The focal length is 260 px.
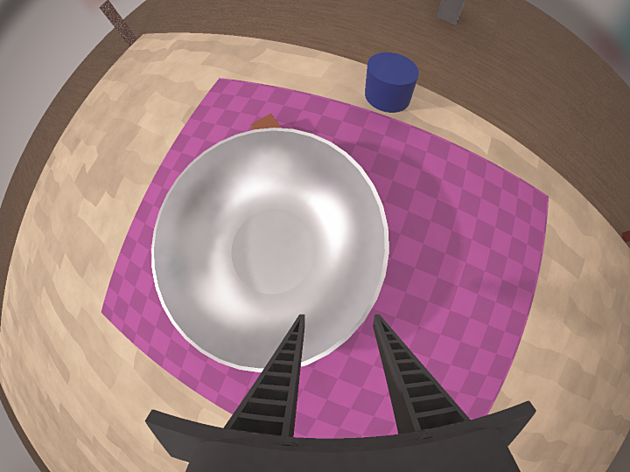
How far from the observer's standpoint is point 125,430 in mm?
203

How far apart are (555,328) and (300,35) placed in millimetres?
2038

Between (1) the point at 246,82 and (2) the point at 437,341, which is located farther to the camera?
(1) the point at 246,82

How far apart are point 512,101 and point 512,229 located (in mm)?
1744

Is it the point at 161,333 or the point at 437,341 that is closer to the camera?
the point at 437,341

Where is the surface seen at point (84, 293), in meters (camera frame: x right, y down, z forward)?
(-0.319, 0.079, 0.248)

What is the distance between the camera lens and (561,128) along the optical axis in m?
1.13

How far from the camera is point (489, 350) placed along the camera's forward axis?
0.633ft

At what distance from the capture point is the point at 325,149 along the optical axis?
0.653ft

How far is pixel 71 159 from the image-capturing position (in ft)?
1.01

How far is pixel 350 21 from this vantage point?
4.781ft

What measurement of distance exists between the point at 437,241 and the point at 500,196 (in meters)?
0.10

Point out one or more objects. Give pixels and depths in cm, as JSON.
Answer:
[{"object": "bowl", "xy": [269, 246], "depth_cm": 23.1}, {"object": "cylinder", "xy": [390, 81], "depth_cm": 21.2}]

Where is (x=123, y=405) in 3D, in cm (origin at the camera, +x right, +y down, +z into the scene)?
(-24.4, 21.6, 21.1)

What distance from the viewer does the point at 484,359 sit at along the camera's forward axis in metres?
0.19

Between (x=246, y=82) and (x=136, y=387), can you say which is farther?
(x=246, y=82)

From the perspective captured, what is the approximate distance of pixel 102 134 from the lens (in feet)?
1.00

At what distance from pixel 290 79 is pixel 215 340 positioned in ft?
0.98
